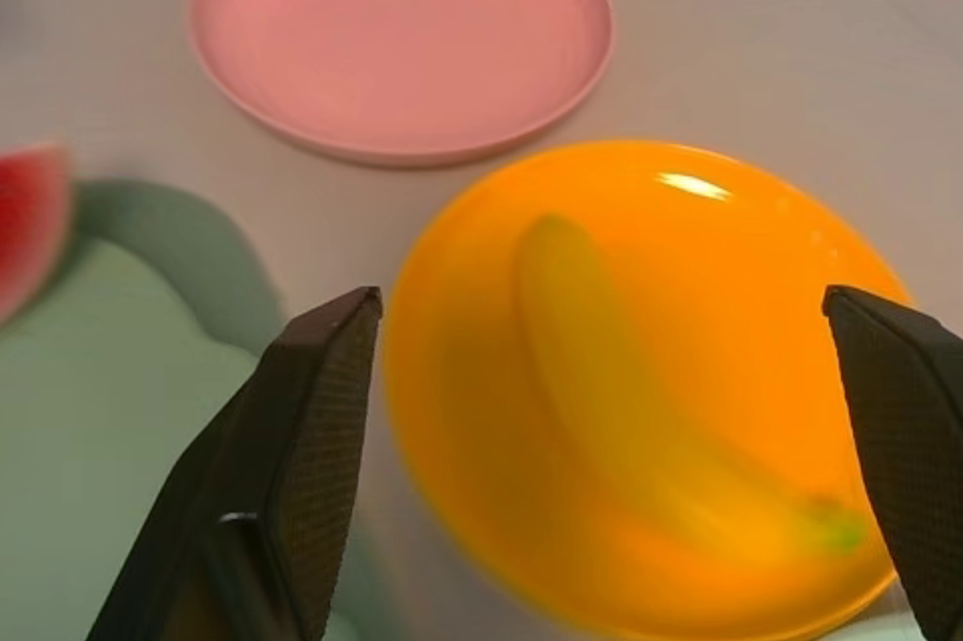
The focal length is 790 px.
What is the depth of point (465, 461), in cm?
25.5
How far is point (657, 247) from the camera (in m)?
0.312
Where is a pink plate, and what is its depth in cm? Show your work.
Position in the image: (391, 23)
Edge pixels: (193, 26), (611, 26)
Apparent size = 611 - 193 = 418 px
Real size ≈ 18.8 cm
Depth = focal length * real size / apparent size = 790 * 18.8 / 418 = 35.5 cm
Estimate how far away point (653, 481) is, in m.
0.260
